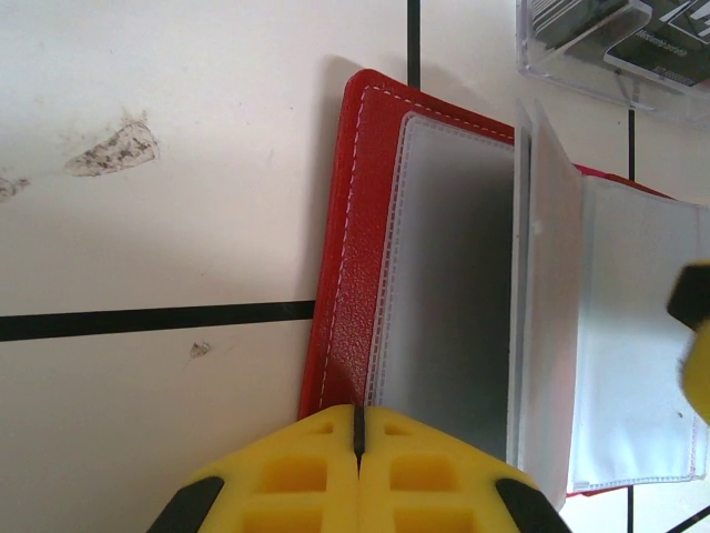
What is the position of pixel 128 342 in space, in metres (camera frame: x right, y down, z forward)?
(-0.040, 0.013, 0.077)

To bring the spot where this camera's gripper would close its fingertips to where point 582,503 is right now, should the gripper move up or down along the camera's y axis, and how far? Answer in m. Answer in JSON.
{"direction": "down", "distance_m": 0.044}

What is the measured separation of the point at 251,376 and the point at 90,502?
3.4cm

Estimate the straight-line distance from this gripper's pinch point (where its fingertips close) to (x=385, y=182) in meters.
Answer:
0.05

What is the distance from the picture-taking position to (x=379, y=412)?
8.7 cm

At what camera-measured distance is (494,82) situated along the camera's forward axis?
0.12 m

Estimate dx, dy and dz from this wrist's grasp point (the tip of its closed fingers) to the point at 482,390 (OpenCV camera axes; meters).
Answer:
(0.031, -0.004, 0.016)

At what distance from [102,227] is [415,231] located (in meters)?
0.06

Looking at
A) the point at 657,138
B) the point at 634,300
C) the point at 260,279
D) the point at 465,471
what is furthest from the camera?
the point at 657,138

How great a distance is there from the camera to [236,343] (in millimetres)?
87

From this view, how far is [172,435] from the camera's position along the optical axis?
3.19 inches

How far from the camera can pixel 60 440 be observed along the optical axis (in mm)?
72

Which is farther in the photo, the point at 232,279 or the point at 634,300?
the point at 634,300

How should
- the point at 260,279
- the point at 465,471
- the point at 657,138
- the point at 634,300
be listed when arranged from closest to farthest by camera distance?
the point at 465,471
the point at 260,279
the point at 634,300
the point at 657,138

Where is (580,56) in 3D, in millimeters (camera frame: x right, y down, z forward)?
(70, -65, 133)

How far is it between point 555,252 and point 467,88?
5.2cm

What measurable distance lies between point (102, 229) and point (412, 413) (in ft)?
0.24

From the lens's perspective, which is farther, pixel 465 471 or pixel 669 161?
pixel 669 161

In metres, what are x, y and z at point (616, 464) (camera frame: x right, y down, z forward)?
(0.081, 0.060, 0.134)

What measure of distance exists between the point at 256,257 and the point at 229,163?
0.062ft

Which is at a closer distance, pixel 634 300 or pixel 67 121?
pixel 67 121

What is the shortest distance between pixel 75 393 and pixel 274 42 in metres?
0.08

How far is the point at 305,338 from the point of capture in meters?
0.09

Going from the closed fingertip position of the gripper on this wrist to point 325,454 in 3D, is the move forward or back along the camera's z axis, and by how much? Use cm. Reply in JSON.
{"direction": "back", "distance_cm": 2.2}

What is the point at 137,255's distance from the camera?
7.8cm

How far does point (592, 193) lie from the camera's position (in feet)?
0.42

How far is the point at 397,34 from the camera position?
0.11 meters
